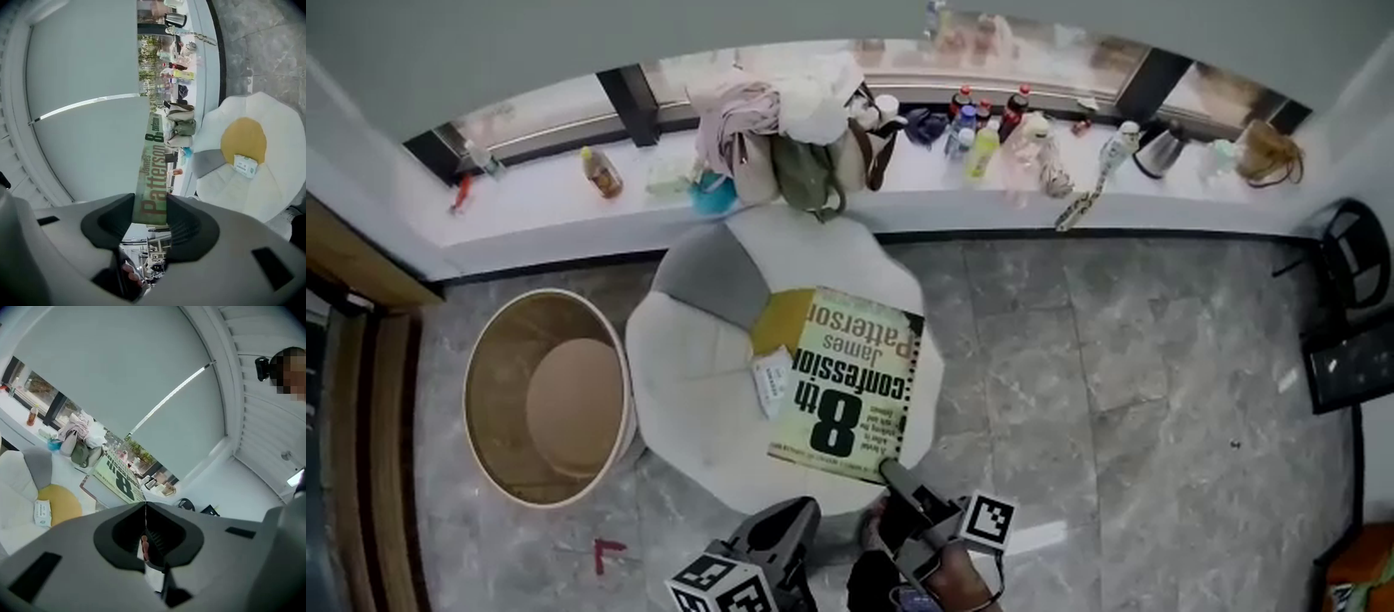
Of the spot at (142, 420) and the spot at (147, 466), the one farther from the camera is the spot at (147, 466).
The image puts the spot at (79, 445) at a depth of 26.7in.
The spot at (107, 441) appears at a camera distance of 52.9in.
